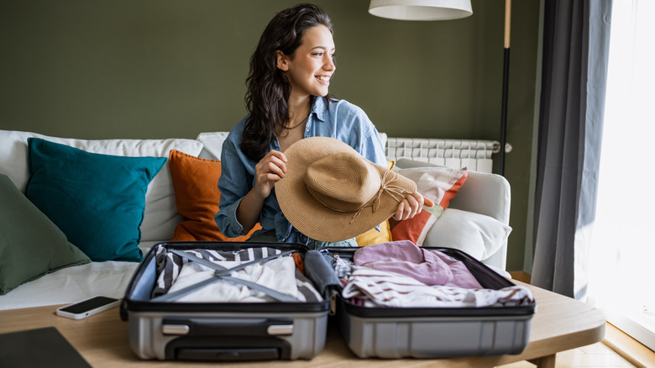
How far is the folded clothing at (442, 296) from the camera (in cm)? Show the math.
Edges: (347, 280), (528, 302)
True span: about 25.4 cm
Apparent span = sqrt((528 - 347)^2 + (302 - 280)^2) = 182 px
Focal length: about 540 px
Depth = focal length * true span / apparent span = 540 * 25.4 / 182 = 75.4 cm
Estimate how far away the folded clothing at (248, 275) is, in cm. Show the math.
Edges: (153, 294), (320, 294)
True span: about 26.0 cm
Apparent span = 320 - 153 = 167 px
Depth = focal length * true span / apparent span = 540 * 26.0 / 167 = 84.1 cm
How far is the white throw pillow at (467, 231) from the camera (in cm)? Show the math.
Edges: (432, 225), (505, 245)
True span: about 27.9 cm
Apparent span = sqrt((505 - 432)^2 + (245 - 225)^2) = 76 px
Depth = focal length * true span / apparent span = 540 * 27.9 / 76 = 198.2 cm
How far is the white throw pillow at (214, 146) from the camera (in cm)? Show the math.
Edges: (196, 138), (226, 138)
True span: about 13.2 cm
Apparent span = 226 - 196 = 30 px
Depth = focal length * true span / apparent span = 540 * 13.2 / 30 = 237.6 cm
